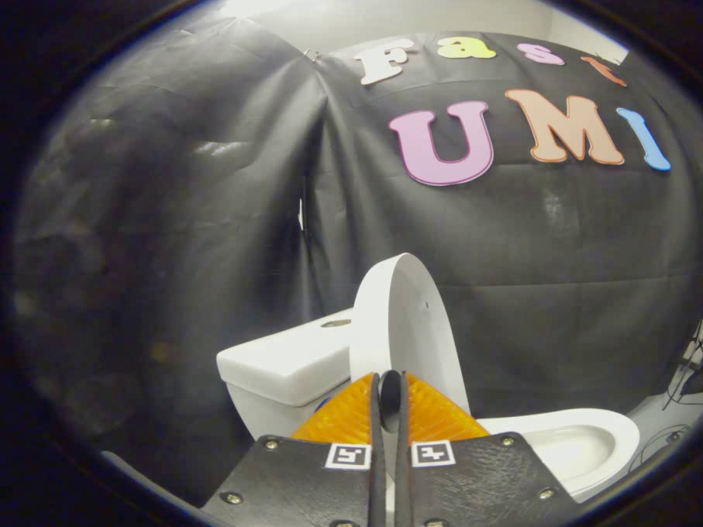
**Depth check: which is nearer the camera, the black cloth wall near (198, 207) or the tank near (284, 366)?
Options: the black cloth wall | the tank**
the tank

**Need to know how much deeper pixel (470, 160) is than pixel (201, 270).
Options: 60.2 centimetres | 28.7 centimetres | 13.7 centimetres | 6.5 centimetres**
13.7 centimetres

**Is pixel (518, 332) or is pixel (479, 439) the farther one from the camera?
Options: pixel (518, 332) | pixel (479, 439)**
pixel (518, 332)

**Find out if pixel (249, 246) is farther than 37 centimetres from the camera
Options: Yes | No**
Yes

